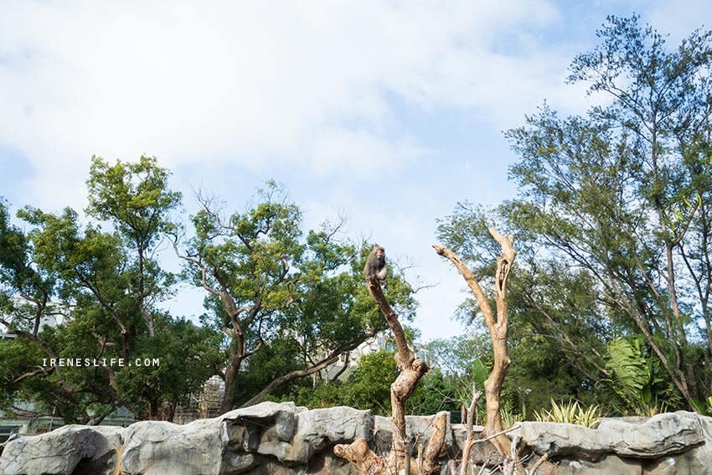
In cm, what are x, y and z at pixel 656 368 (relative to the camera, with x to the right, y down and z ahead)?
(580, 253, 1167)

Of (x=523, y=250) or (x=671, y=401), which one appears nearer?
(x=671, y=401)

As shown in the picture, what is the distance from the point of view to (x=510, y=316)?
14289mm

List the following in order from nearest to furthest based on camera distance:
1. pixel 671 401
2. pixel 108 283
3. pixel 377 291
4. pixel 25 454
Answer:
pixel 377 291
pixel 25 454
pixel 671 401
pixel 108 283

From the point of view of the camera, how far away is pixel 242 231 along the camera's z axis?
15.6 meters

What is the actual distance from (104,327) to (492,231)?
999 centimetres

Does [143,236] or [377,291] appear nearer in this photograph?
[377,291]

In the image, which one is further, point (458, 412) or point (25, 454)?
point (458, 412)

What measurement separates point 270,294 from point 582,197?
722 cm

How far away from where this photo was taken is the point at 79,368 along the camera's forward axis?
13.2 m

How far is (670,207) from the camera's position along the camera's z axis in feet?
39.6

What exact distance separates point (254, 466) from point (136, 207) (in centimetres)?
772

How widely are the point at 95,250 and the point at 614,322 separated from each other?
450 inches

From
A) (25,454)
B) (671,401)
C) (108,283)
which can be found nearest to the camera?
(25,454)

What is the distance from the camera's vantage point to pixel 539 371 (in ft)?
46.6

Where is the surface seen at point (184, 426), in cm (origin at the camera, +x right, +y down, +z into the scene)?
(-219, 242, 771)

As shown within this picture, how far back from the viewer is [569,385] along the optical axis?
13.9 metres

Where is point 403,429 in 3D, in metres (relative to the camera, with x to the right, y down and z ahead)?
(0.31, 1.27, 4.00)

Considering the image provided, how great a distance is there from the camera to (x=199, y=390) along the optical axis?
51.1ft

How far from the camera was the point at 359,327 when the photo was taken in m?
15.6

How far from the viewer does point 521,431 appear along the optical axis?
25.3ft

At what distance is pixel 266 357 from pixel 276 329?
0.93 metres

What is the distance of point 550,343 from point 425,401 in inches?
133
